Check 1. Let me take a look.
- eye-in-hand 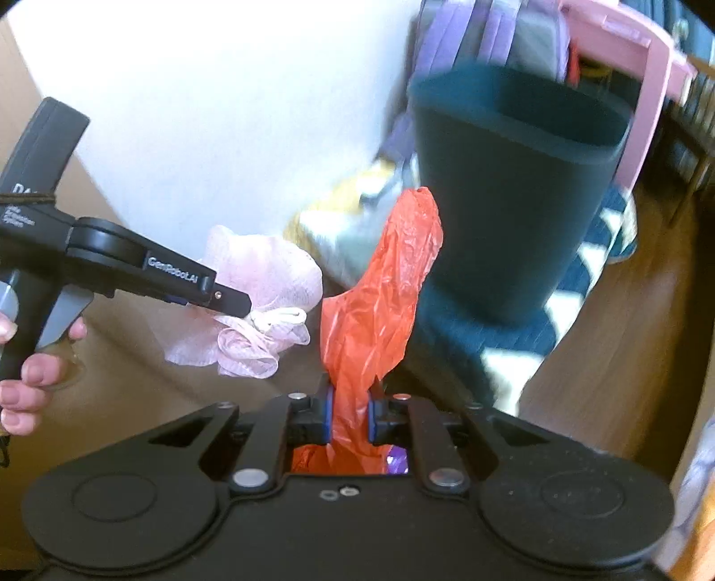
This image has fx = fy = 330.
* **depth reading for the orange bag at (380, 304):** 127 mm.
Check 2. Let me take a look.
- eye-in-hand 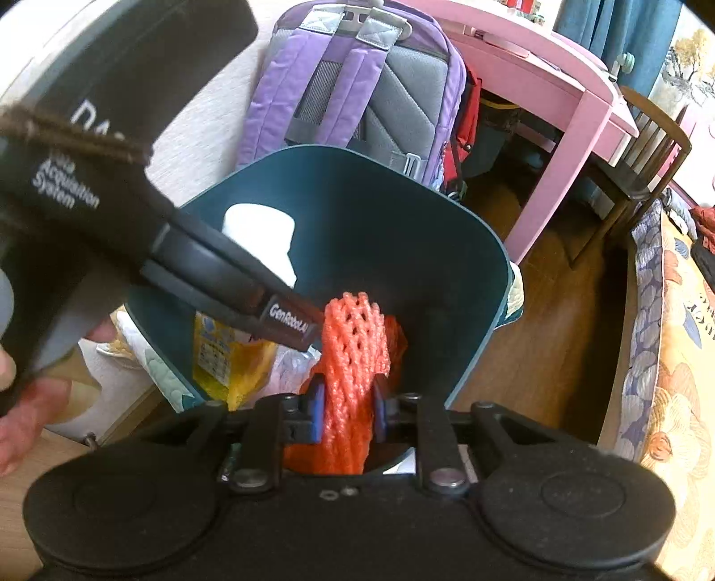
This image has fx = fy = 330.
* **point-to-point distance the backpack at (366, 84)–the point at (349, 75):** 28 mm.
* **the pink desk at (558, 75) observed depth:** 381 mm.
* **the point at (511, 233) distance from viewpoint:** 646 mm.
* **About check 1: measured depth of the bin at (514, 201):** 255 mm.
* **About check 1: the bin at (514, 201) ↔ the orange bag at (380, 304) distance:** 204 mm.
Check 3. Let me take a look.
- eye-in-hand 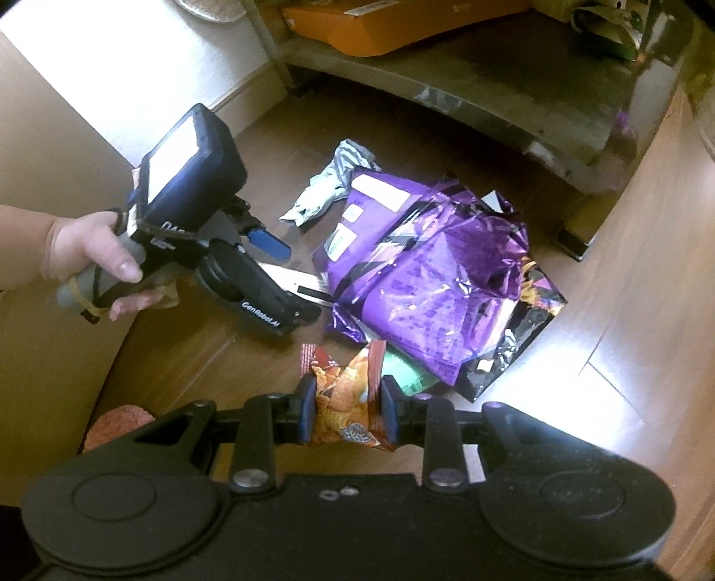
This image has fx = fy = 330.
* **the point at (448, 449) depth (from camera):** 67 mm.
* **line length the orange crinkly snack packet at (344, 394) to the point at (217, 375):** 248 mm.
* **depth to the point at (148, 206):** 151 mm.
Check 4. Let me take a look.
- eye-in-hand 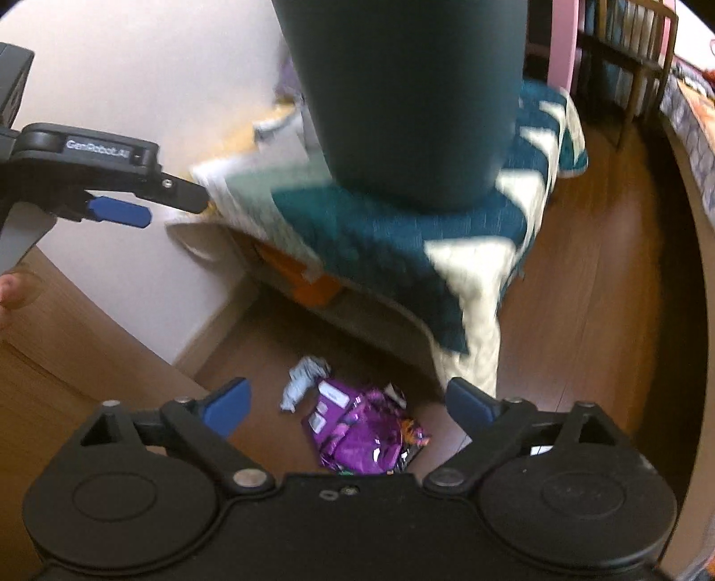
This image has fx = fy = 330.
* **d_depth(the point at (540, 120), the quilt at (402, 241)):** 104 mm.
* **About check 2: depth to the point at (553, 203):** 531 mm.
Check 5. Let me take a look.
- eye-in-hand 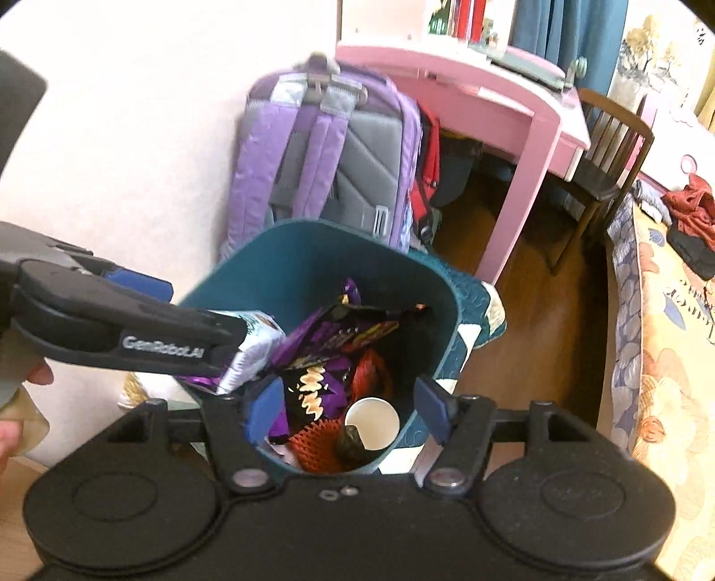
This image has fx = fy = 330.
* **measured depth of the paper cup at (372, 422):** 274 mm.
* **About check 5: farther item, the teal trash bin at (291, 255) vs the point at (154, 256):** The point at (154, 256).
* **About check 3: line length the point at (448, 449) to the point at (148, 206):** 180 mm.
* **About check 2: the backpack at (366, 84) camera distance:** 331 mm.
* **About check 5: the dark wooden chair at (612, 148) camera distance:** 1033 mm.
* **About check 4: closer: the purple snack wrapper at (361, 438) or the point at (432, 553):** The point at (432, 553).
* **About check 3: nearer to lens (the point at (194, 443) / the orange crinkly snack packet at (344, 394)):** The point at (194, 443).
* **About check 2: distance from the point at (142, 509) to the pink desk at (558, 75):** 665 mm.
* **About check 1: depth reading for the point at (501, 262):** 324 mm.
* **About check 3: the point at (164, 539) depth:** 35 mm.
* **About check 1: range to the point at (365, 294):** 130 mm.
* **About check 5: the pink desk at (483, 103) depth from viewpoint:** 515 mm.
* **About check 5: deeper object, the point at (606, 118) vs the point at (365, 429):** The point at (606, 118).
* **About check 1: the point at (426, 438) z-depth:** 73 mm.
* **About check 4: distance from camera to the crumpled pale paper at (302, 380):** 621 mm.
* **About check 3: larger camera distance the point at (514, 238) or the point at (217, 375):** The point at (217, 375).
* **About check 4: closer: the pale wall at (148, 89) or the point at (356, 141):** The point at (356, 141).
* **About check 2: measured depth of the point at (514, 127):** 853 mm.
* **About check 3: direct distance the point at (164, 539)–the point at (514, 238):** 227 mm.
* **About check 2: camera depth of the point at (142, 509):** 40 mm.
